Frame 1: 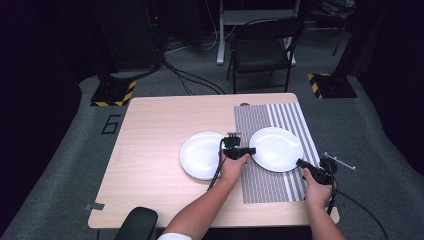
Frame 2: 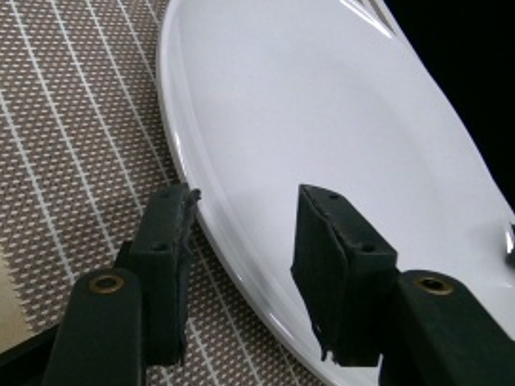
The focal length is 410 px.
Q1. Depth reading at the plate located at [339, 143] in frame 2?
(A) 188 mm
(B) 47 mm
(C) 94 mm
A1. (A) 188 mm

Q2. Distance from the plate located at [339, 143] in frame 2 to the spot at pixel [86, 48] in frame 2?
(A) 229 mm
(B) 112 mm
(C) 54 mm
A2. (B) 112 mm

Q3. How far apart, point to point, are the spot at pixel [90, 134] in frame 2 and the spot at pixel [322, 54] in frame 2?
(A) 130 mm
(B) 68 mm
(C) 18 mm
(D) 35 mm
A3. (A) 130 mm

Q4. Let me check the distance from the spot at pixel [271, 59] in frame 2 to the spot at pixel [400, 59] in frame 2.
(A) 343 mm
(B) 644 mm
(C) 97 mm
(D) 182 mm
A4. (C) 97 mm

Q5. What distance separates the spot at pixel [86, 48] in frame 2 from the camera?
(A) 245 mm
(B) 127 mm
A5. (B) 127 mm

